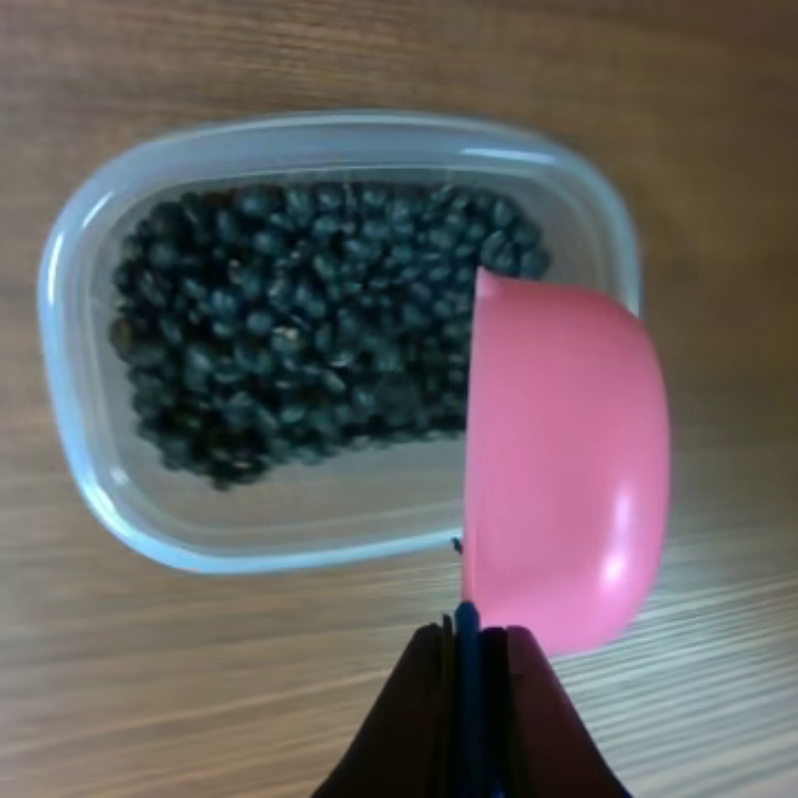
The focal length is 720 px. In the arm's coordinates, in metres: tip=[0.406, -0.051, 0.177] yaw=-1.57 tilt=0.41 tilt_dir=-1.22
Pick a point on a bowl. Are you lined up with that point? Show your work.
Bowl: at (264, 528)
Where the gripper would land: (300, 382)
Offset right in the image ≈ -0.016 m
Offset up in the image ≈ -0.037 m
Image right, in the arm's axes = (cos(yaw), sin(yaw)) = (cos(-1.57), sin(-1.57)) = (0.001, -1.000)
Image up, in the arm's axes = (-sin(yaw), cos(yaw)) = (1.000, 0.001)
Move = offset right · image right + offset up · image up = -0.016 · (0.001, -1.000) + (-0.037) · (1.000, 0.001) = (-0.037, 0.016) m
Target = tip + move = (0.406, -0.051) + (-0.037, 0.016) = (0.369, -0.035) m
Distance to move = √((-0.037)² + 0.016²) = 0.040 m
Lined up (within 0.02 m)? 0.040 ≥ 0.02, so no
